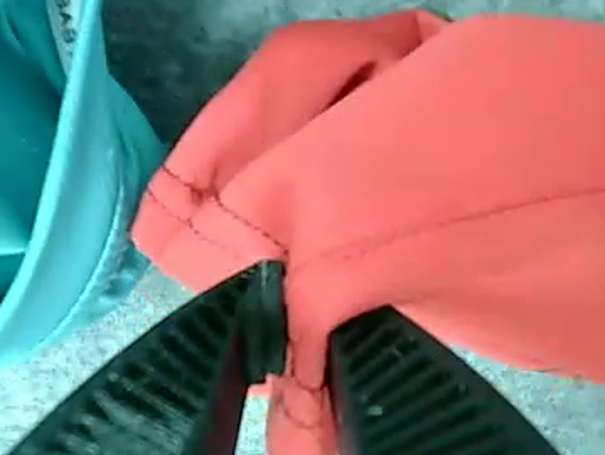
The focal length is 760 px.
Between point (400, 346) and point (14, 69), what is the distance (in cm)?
10.1

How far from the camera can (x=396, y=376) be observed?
10.5 centimetres

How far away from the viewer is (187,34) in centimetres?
18.5

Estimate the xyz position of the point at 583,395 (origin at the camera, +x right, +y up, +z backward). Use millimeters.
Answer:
(85, -50, -235)

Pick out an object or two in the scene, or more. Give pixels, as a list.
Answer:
- red shirt [543,218]

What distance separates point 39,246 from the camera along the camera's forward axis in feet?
0.471

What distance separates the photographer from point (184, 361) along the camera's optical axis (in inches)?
4.22

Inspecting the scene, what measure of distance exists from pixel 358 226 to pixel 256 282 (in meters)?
0.025

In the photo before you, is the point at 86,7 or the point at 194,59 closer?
the point at 86,7

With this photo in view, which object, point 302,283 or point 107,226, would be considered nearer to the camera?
point 302,283

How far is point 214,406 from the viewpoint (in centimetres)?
10.1

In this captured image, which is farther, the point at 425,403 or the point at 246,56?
the point at 246,56

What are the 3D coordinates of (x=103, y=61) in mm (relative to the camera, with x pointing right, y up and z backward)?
(-39, 33, -149)

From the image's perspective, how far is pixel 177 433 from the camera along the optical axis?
9.4 cm

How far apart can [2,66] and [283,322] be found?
8.2 cm

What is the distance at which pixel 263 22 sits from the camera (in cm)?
18.2

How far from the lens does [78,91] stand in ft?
0.455

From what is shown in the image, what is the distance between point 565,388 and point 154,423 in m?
0.170
